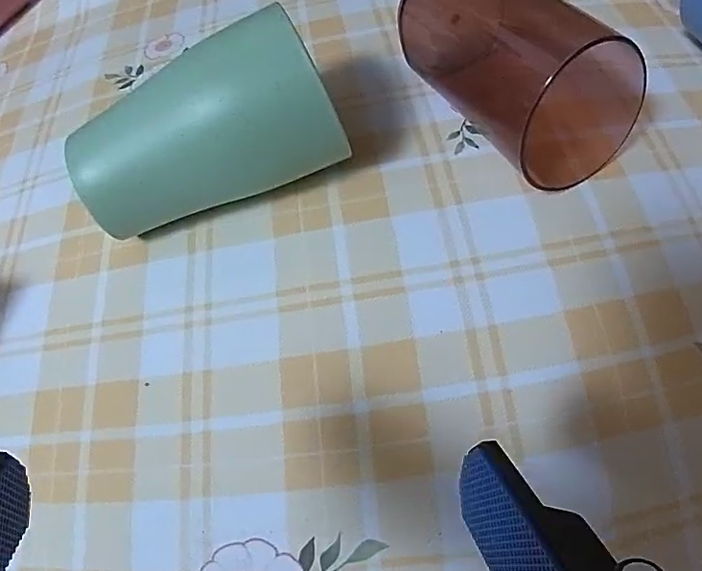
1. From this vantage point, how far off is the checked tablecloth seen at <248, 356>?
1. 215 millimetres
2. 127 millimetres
1
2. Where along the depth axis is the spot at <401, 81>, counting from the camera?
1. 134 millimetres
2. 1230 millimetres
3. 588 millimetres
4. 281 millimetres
4
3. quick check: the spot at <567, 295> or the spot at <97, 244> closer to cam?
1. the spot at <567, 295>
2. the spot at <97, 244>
1
